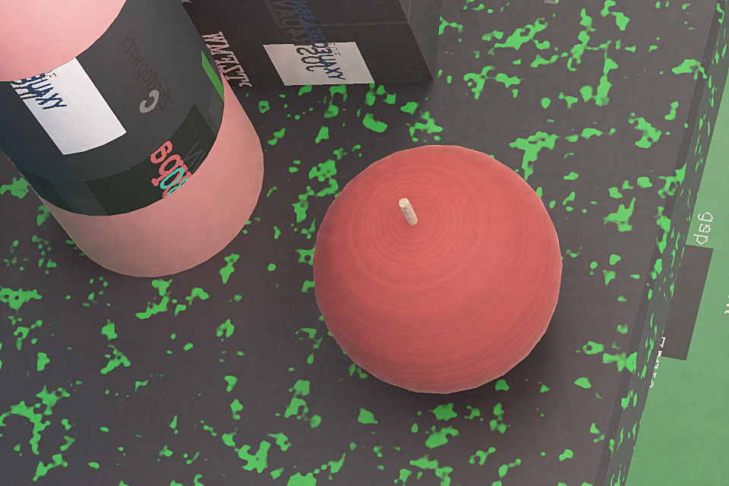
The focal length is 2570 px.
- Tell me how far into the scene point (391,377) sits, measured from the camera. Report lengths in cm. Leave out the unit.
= 64.8
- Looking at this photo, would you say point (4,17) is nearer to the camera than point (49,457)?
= Yes
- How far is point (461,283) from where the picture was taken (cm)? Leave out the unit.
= 62.8
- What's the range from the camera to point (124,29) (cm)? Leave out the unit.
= 61.5
